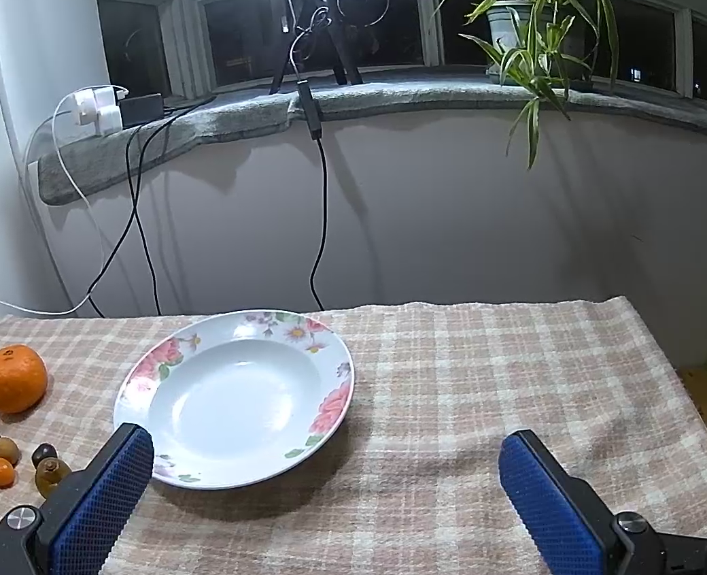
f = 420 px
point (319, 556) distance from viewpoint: 7.7 inches
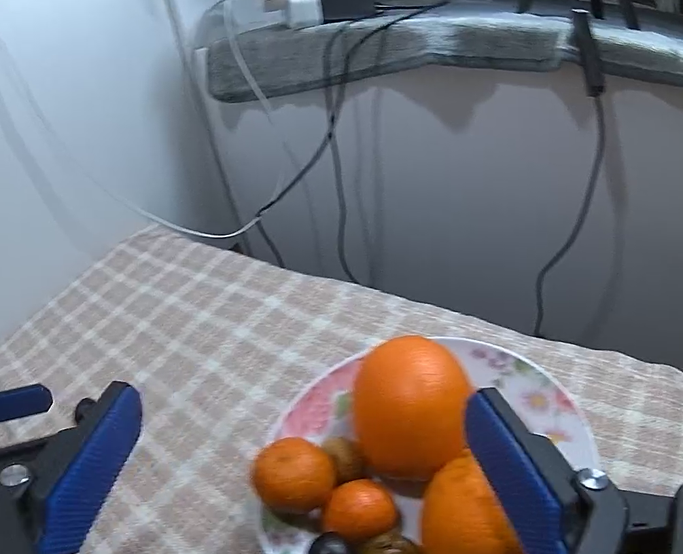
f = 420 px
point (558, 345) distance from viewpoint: 11.0 inches
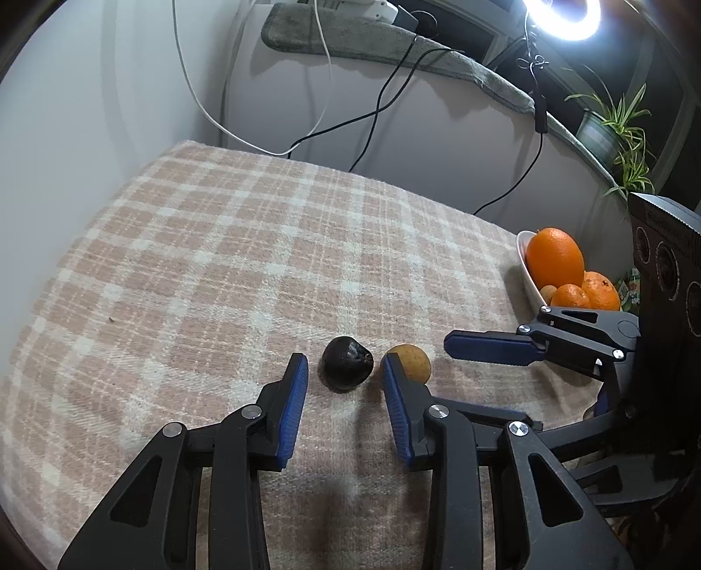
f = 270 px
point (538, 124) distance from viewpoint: 11.4 inches
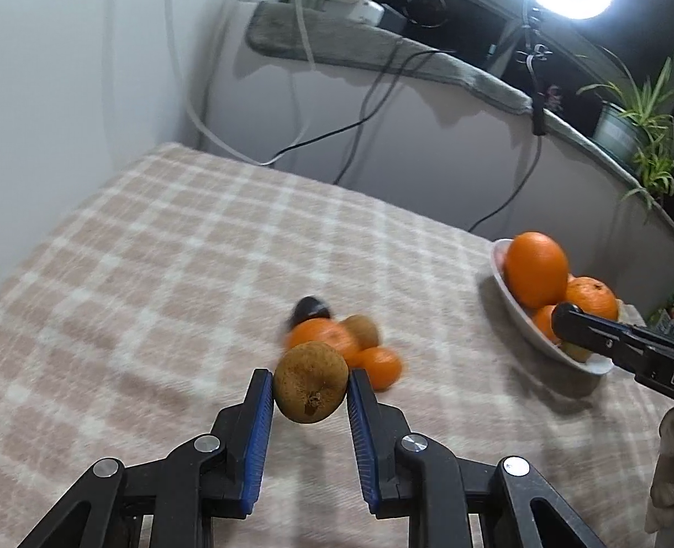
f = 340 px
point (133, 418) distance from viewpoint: 5.1 inches
